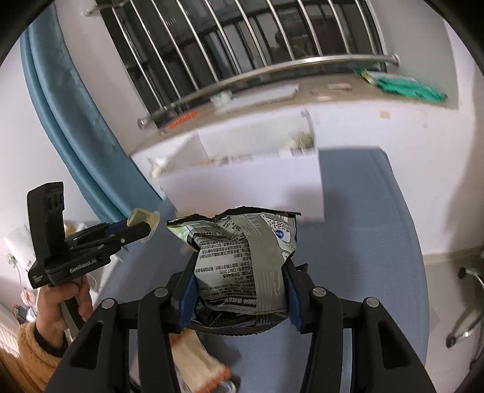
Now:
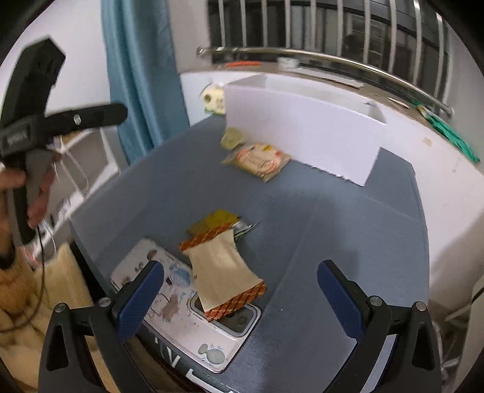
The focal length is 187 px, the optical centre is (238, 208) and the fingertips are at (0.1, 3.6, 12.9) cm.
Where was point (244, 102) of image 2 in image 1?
[179, 186]
